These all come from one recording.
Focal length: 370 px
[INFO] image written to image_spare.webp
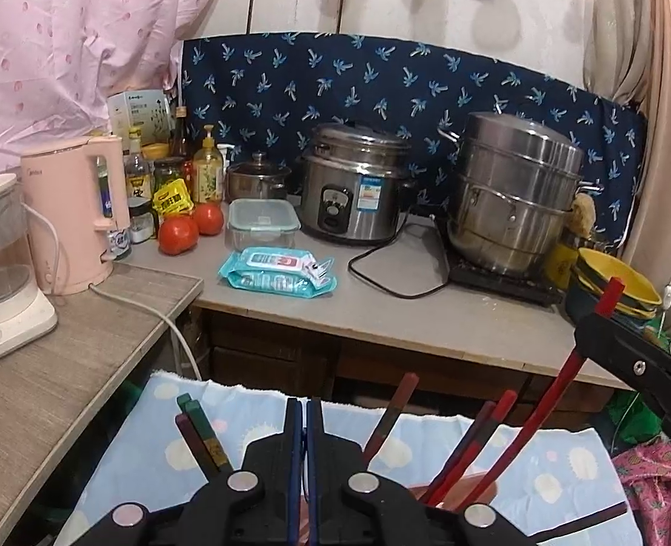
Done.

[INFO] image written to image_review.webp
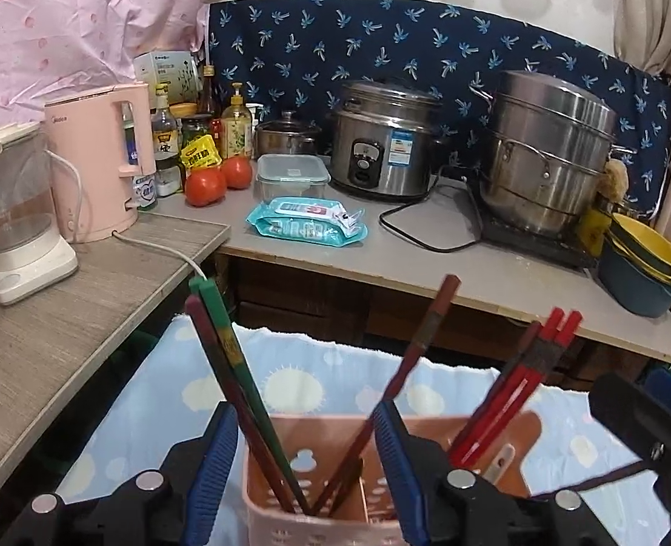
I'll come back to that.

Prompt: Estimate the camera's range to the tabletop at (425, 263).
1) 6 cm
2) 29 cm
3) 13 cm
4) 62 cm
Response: 4

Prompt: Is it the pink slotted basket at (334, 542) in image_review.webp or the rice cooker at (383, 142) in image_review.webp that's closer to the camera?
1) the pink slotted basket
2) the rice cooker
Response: 1

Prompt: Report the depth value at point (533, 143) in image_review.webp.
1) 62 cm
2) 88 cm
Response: 1

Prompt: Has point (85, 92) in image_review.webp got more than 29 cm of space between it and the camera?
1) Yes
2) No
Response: 1

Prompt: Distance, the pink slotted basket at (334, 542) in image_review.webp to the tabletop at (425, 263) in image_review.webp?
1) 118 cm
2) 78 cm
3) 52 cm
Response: 3

